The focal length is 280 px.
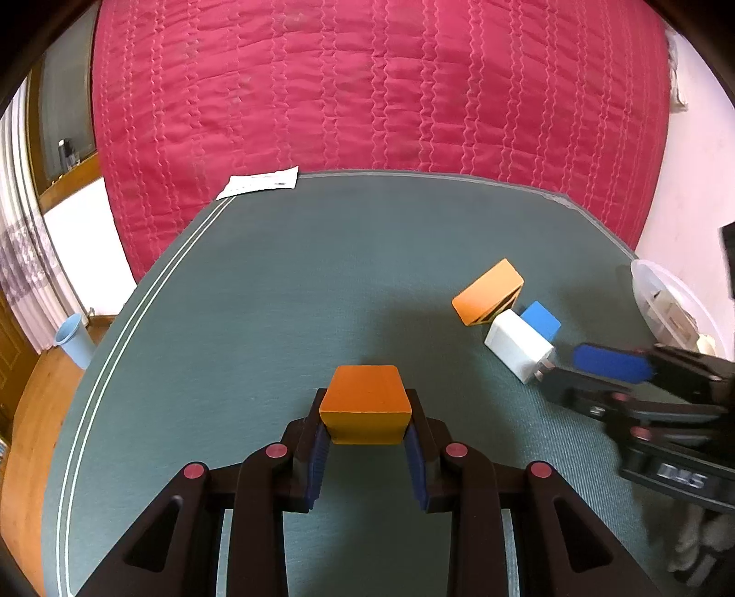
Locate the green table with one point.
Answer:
[276, 298]

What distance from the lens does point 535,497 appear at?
54mm

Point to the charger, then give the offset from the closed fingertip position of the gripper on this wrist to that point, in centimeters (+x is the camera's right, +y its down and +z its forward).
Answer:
[517,342], offset (9.3, -2.2, 3.0)

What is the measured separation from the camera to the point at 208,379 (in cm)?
16.9

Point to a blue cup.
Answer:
(73,340)

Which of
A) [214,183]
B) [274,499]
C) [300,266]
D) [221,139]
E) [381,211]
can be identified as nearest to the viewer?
[274,499]

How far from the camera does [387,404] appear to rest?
96 mm

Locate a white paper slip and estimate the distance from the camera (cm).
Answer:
(259, 184), 43.8 cm

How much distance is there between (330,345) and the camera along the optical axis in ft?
0.64

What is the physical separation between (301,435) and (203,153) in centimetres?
64.7

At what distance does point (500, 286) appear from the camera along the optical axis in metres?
0.20

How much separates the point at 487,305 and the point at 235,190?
18.08 inches

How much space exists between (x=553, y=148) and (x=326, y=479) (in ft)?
2.55

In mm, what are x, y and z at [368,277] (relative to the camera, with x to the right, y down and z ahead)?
(-1, -39, 249)

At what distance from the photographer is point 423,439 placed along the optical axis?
8.5 centimetres

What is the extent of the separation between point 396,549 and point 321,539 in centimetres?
3.6

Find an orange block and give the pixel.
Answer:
(365, 400)

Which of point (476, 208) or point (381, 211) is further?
point (476, 208)

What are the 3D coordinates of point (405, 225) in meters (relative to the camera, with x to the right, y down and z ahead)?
(0.043, -0.115, 0.323)

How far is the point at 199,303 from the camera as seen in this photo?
0.22 m

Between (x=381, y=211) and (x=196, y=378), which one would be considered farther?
(x=381, y=211)

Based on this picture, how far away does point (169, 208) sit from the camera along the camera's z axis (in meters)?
0.53
